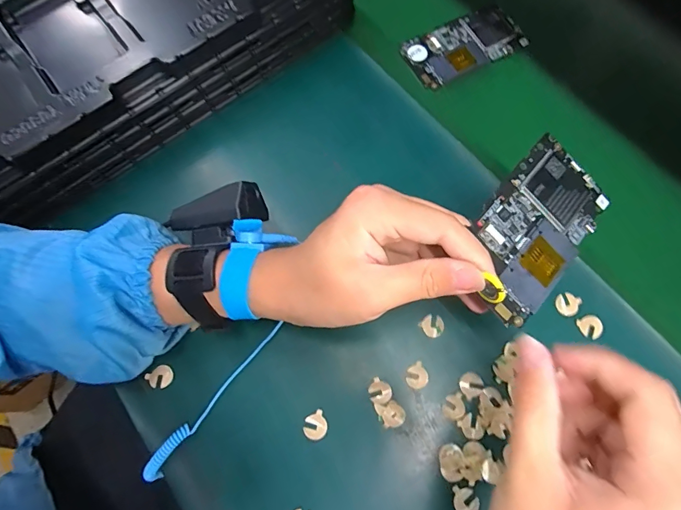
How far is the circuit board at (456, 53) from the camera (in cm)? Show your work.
Edge pixels: (411, 70), (514, 21)
True span ≈ 11.9 cm
Span in pixels = sqrt((514 - 411)^2 + (70 - 21)^2) = 114 px
Focal length ≈ 420 px
Distance from the camera = focal length * true span / span in pixels = 420 * 11.9 / 114 = 43.8 cm
